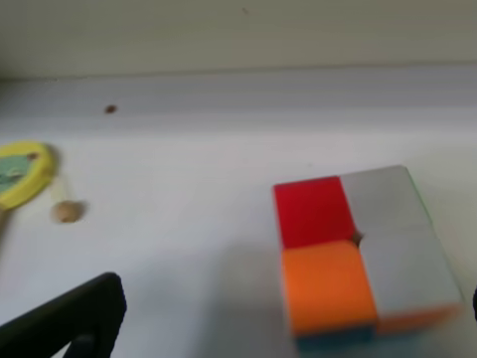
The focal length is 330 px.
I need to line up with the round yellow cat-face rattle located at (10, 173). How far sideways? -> I'd say 16.3 cm to the left.
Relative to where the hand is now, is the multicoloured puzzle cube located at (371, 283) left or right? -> I'd say right.
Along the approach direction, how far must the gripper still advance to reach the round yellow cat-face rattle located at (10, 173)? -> Roughly 10.0 cm.
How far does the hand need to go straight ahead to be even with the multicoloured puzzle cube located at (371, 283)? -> It's 0.6 cm.
